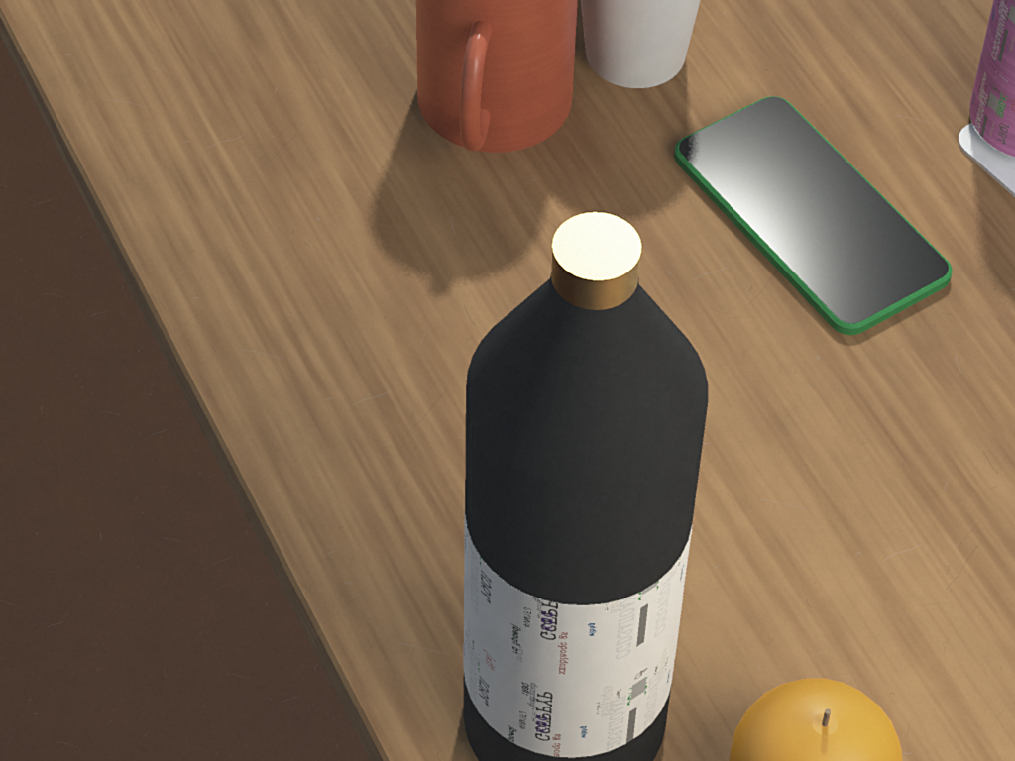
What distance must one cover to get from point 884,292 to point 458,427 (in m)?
0.221

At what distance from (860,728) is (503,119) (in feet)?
1.318

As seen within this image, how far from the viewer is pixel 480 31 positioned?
124.4 cm

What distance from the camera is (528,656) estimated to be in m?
1.010

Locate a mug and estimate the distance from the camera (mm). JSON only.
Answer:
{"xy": [496, 69], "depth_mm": 1276}

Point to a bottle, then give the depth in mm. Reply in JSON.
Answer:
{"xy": [578, 509], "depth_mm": 924}

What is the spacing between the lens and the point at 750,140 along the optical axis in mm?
1321

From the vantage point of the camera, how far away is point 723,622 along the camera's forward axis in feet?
3.783

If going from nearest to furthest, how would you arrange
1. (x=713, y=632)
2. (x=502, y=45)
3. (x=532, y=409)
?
(x=532, y=409)
(x=713, y=632)
(x=502, y=45)

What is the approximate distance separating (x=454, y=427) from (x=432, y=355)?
0.146ft

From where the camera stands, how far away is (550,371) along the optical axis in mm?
898

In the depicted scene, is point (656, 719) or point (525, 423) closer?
point (525, 423)

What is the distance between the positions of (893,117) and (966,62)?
0.058 meters

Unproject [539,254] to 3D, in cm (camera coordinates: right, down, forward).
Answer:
(1.6, -6.3, 128.3)

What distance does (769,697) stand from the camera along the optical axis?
106.7 centimetres

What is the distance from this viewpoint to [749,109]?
4.377 feet

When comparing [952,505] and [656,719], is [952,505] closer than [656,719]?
No

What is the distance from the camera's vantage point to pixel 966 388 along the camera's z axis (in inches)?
48.65

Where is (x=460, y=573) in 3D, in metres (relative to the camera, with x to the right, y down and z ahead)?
(-0.021, 0.087, 1.167)
